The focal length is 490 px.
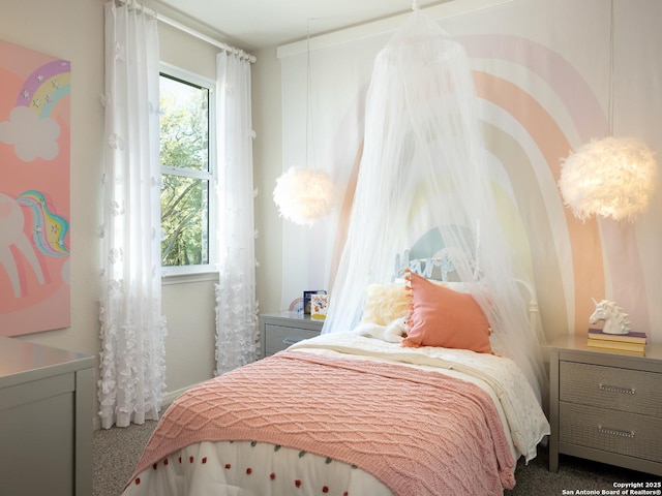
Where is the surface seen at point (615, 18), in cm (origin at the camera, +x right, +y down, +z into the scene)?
(176, -142, 300)

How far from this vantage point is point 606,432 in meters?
2.58

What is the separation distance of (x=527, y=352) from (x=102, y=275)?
2737 mm

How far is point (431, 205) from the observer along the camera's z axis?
301cm

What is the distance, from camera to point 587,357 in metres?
2.63

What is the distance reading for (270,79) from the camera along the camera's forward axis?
14.8 ft

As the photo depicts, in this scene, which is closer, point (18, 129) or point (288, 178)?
point (18, 129)

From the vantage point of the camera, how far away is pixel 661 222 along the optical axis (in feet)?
9.39

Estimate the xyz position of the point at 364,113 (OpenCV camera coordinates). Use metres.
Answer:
(0.28, -1.11, 4.00)

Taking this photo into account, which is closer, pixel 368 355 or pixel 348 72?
pixel 368 355

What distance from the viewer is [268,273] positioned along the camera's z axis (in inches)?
179

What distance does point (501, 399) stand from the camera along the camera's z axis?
2.20 m

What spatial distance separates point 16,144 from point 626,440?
3.75 m

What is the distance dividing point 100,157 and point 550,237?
307cm

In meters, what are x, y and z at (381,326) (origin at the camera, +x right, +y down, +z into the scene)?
(0.31, 0.49, 3.03)

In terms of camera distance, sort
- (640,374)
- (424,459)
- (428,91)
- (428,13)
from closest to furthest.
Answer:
1. (424,459)
2. (640,374)
3. (428,91)
4. (428,13)

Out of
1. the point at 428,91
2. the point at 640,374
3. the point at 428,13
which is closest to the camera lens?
the point at 640,374

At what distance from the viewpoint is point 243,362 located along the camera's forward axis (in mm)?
4293

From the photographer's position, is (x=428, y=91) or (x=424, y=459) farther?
(x=428, y=91)

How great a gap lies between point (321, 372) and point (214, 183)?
2.50 meters

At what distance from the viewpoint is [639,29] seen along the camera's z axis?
115 inches

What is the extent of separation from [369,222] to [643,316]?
68.8 inches

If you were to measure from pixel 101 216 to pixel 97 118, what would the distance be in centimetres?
67
